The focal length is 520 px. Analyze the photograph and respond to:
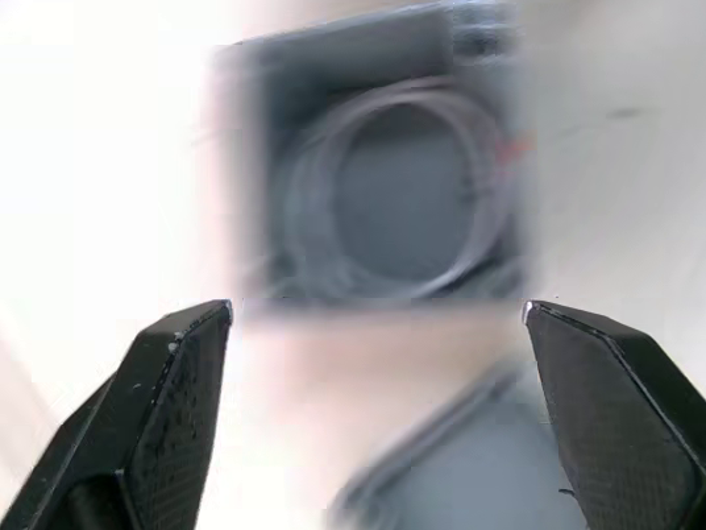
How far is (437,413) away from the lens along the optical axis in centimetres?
16.0

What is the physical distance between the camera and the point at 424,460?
0.160 m

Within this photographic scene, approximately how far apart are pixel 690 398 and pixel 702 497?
12mm

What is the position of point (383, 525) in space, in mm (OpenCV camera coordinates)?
(9, 80, 157)

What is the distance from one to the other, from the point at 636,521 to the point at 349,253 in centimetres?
10.7

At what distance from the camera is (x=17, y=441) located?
209mm

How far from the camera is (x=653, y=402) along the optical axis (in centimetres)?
6.6

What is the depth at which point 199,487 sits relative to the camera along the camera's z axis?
0.256ft

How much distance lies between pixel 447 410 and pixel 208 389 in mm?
95

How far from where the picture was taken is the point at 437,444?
160 millimetres

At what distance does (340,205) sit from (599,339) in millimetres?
99

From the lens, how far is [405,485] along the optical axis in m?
0.159

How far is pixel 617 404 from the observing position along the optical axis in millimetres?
72

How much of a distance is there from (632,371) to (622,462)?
0.013m

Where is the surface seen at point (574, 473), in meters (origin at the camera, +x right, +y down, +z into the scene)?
(0.036, 0.034, 0.085)

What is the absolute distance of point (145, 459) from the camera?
0.059 metres

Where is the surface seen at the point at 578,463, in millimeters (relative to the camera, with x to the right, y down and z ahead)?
(36, 32, 84)
